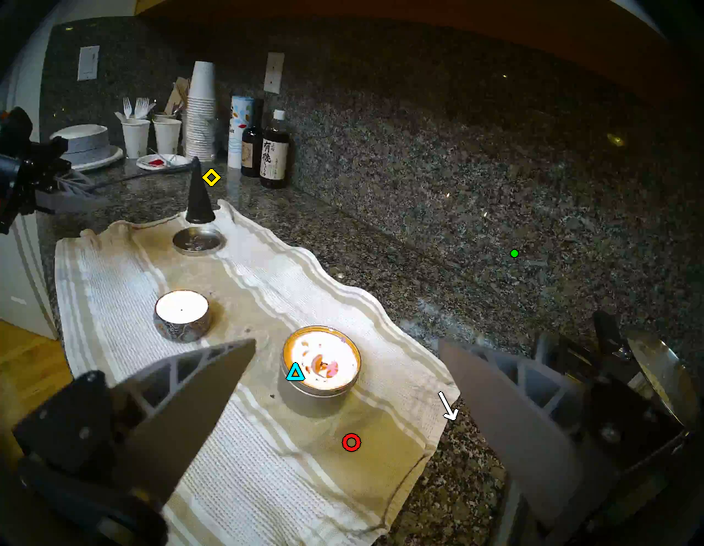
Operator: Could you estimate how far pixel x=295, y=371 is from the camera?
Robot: 243 mm
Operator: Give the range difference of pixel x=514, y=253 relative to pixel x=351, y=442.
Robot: 260 mm
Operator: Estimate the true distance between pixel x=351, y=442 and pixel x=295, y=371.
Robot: 88 mm
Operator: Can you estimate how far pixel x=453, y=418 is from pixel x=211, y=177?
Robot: 791 mm
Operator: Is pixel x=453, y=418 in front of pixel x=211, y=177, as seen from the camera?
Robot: yes
